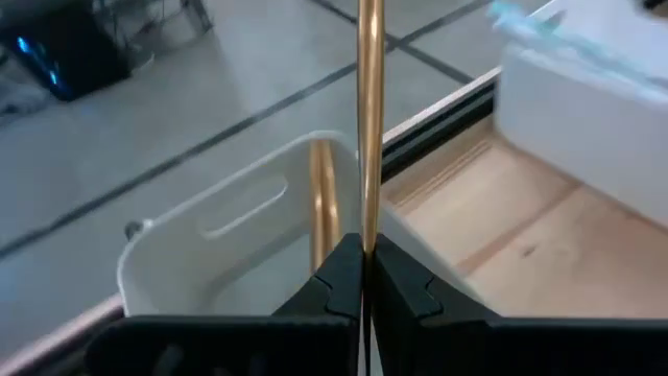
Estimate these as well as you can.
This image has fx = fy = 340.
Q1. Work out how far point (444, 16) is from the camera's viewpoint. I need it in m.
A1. ~2.112 m

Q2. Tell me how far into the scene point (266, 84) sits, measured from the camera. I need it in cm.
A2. ~197.4 cm

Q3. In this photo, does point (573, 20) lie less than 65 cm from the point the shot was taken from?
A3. yep

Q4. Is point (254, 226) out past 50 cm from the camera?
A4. nope

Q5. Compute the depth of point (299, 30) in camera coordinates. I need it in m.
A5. ~2.317 m

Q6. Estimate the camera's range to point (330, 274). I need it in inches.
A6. ~3.0 in

